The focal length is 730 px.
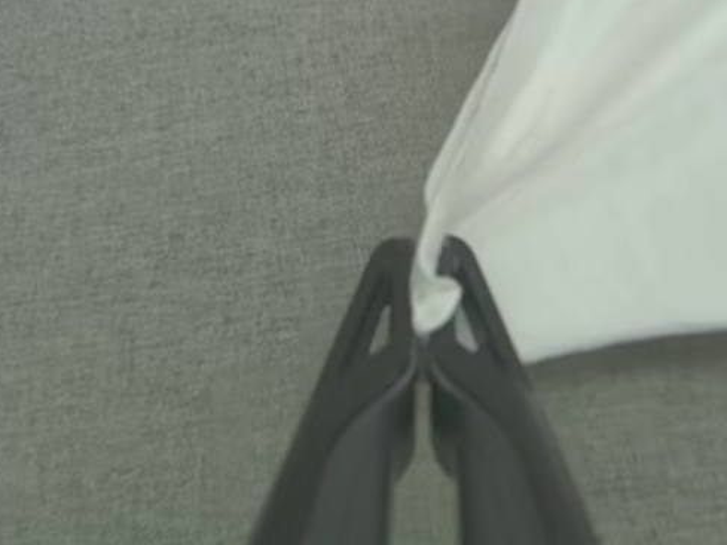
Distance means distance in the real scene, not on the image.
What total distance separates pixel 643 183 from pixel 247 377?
85mm

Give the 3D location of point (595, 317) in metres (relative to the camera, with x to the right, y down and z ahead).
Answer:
(0.042, 0.008, 0.132)

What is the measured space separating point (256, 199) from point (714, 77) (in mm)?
99

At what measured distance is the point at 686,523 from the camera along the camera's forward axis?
0.122 m

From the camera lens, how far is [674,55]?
14.6cm

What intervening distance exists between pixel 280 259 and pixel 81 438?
0.048 m

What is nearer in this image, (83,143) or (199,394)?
(199,394)

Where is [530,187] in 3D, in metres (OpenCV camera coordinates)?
(0.032, -0.016, 0.136)

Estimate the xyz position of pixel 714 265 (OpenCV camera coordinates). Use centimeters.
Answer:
(6.7, -0.1, 13.5)

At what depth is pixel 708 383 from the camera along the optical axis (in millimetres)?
130

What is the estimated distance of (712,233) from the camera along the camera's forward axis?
0.137 m

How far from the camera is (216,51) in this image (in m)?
0.165

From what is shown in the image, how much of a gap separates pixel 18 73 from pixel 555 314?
0.436 feet

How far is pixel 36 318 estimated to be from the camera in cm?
14.5

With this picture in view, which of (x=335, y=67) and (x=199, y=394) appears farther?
(x=335, y=67)

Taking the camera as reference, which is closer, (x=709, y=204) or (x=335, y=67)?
(x=709, y=204)

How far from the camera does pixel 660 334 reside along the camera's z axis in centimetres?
13.3

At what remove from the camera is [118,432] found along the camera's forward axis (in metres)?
0.135

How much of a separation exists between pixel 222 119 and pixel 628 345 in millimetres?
96

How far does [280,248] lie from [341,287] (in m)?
0.015

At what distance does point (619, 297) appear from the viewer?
5.25 inches
